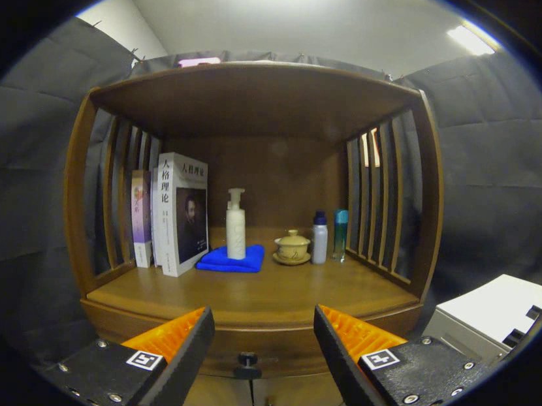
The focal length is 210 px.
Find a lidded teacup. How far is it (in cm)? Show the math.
Position in the image: (291, 246)
Endpoints: (276, 246), (308, 248)
Span in the image = √((308 - 276)² + (248 - 246)²) = 32 px
Actual span ≈ 7.0 cm
Distance from the camera = focal length × actual span / span in the image = 210 × 7.0 / 32 = 45.9 cm
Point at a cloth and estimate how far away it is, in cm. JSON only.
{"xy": [227, 264], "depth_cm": 42.7}
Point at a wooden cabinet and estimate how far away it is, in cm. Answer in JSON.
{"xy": [257, 301], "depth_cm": 29.6}
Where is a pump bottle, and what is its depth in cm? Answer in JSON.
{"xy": [235, 223], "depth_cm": 46.0}
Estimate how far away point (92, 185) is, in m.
0.69
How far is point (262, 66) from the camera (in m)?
0.21
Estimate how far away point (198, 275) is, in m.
0.39
